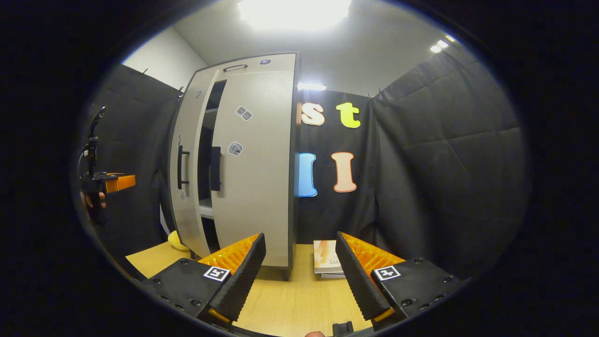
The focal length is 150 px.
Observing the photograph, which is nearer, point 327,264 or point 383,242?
point 327,264

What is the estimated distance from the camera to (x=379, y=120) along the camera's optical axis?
102.4 cm

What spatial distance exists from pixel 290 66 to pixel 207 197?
2.882ft

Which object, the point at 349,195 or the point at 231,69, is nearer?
the point at 231,69

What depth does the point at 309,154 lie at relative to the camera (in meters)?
0.920

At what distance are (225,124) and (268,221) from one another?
395 millimetres

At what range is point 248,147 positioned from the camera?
1.450ft

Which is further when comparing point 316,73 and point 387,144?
point 316,73

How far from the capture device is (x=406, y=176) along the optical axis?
0.742 m

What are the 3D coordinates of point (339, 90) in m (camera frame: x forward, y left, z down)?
(1.128, -0.355, -0.834)

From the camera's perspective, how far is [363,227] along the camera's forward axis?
1014 millimetres

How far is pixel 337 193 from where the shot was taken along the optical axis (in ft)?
3.289

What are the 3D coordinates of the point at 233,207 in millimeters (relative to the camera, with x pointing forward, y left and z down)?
(447, 219, 131)

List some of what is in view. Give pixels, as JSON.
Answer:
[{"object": "wooden table", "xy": [290, 304]}]

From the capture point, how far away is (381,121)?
1.005m

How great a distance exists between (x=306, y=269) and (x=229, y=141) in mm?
743

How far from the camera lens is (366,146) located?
108.1 centimetres

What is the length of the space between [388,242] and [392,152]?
0.715 m
